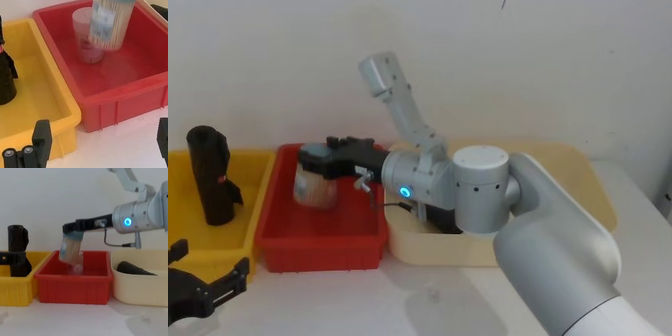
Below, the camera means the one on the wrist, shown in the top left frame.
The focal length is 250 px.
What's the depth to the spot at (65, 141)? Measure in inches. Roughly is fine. 12 inches
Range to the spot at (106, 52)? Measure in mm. 468 millimeters
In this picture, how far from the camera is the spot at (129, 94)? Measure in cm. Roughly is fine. 30 centimeters
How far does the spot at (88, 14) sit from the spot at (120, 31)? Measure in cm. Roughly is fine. 13 centimeters
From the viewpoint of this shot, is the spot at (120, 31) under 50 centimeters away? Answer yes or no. Yes
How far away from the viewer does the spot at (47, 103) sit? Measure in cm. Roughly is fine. 39 centimeters
